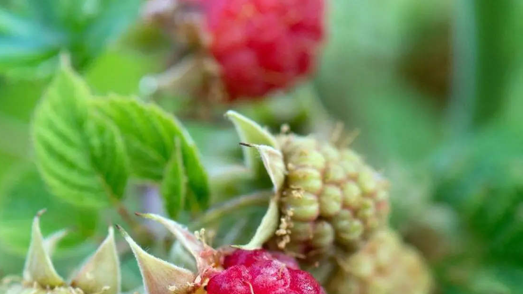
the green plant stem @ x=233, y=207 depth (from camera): 0.114 m
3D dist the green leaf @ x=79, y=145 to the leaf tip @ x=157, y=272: 0.023 m
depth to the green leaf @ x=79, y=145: 0.120 m
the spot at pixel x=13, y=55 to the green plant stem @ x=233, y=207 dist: 0.039 m
